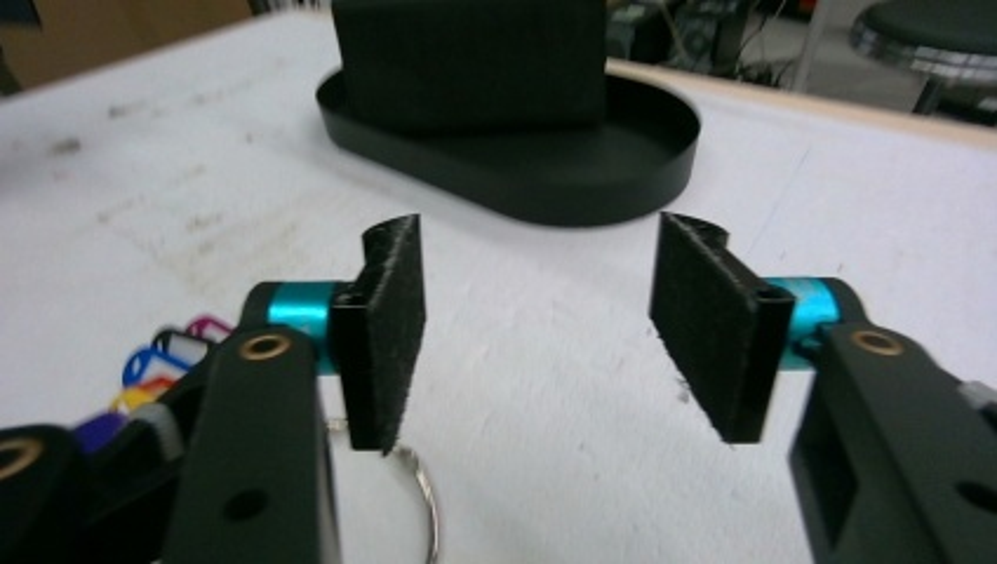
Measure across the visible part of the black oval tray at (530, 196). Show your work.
Actual size ≈ 23.7 cm
Opposite edges: (340, 146), (693, 155)
Size in the image = √((693 - 340)² + (155 - 146)²) = 353 px
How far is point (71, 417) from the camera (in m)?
0.216
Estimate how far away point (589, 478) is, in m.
0.181
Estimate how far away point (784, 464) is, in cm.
17.9
